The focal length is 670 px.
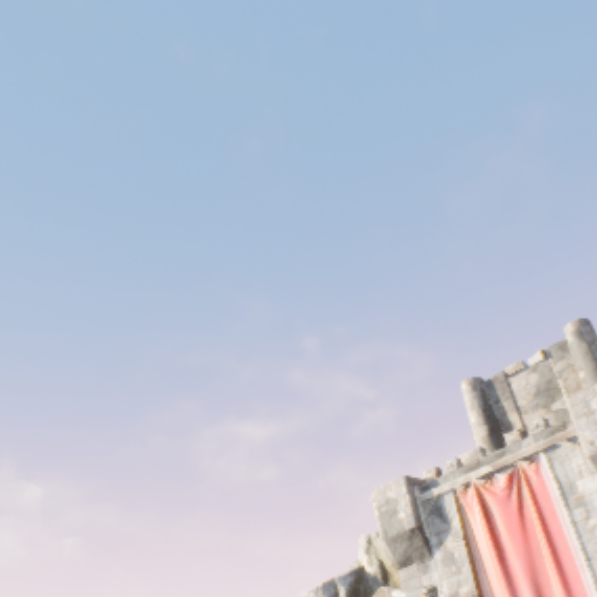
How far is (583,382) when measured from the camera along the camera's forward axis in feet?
84.2

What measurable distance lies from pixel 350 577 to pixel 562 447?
11.7 metres

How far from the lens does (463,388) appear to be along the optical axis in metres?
29.2

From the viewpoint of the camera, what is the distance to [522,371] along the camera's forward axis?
28093 millimetres

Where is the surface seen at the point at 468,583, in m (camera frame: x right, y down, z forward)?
(5.37, 9.24, 20.54)

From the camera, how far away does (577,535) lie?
62.0ft

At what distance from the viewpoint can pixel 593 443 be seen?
19.1 meters

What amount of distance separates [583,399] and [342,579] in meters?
13.1

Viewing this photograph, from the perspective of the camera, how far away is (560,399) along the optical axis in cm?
2650

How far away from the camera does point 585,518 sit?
18.9 m

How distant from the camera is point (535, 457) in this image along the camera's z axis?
2053cm

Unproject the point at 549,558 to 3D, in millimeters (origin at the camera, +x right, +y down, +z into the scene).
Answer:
(7208, 7678, 18942)

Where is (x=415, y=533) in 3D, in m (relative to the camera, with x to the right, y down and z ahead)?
(3.94, 8.17, 22.10)

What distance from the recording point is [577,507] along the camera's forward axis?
19216 millimetres
